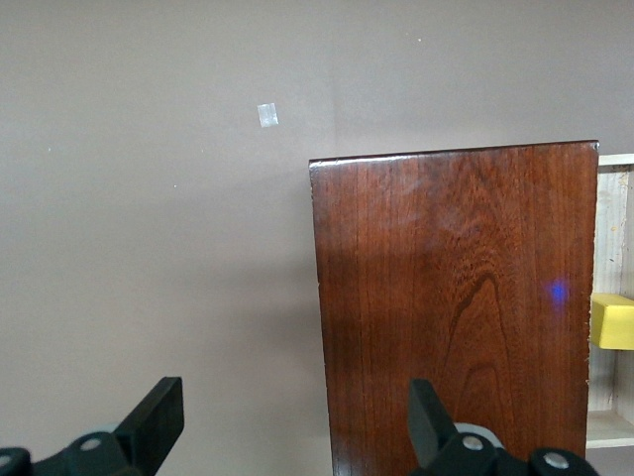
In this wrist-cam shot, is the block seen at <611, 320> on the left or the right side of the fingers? Right.
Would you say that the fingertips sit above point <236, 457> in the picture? Yes.
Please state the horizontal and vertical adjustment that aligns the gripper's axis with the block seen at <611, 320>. Right: 318 mm and down: 41 mm.
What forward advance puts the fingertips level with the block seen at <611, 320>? Roughly 236 mm.
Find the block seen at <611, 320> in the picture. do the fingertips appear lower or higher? Lower.
